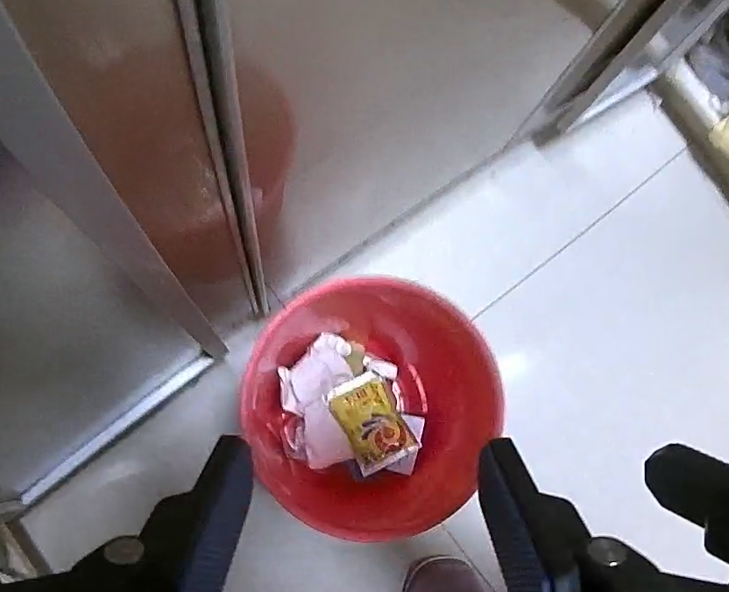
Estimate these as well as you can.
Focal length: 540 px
From the camera's viewpoint, the farther of the red bin at pixel (445, 497) and the yellow snack packet at pixel (369, 426) is the yellow snack packet.
From the camera's viewpoint, the farther of the surface at (553, 526) and the surface at (171, 418) is the surface at (171, 418).
From the camera's viewpoint, the farther of the surface at (9, 382) and the surface at (286, 545) is the surface at (286, 545).
From the camera's viewpoint, the farther of the surface at (169, 481) and the surface at (562, 35) is the surface at (169, 481).
